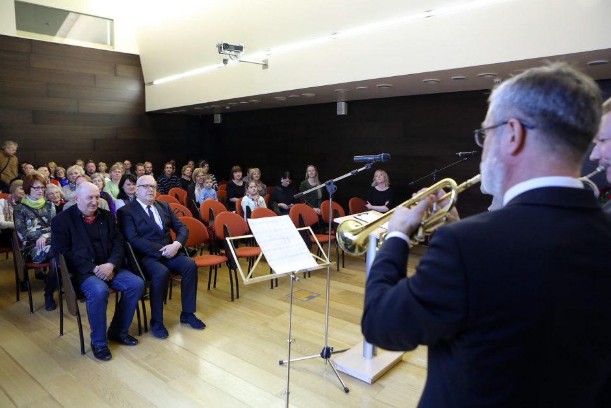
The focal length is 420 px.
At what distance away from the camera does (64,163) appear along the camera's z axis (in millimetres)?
9328

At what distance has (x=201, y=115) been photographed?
11516 millimetres

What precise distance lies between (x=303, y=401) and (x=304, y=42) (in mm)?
5068

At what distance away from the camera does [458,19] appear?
458 cm

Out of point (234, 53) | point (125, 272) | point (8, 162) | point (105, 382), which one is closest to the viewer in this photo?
point (105, 382)

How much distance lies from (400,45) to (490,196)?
2906 mm

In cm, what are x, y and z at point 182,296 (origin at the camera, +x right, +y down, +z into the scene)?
(-116, 87, 394)

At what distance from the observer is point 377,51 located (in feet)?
17.7

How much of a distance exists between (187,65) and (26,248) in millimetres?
5570

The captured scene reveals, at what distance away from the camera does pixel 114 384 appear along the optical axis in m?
2.95

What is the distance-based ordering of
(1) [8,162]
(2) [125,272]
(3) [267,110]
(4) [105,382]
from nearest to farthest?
1. (4) [105,382]
2. (2) [125,272]
3. (1) [8,162]
4. (3) [267,110]

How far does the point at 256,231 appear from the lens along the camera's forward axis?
2715 millimetres

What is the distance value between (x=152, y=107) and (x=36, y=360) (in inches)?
316

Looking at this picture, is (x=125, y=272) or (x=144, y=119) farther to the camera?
(x=144, y=119)

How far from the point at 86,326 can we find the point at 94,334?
645 mm

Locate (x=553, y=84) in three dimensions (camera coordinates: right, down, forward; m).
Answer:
(0.52, -0.25, 0.88)

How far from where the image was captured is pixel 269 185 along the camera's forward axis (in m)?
10.3

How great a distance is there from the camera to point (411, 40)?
16.5 ft

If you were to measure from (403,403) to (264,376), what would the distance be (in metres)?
1.01

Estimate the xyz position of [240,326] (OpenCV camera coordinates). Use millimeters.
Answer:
(-619, 1158, 3953)

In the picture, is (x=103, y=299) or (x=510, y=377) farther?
(x=103, y=299)

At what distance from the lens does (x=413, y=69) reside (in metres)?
5.09

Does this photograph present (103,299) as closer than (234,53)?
Yes
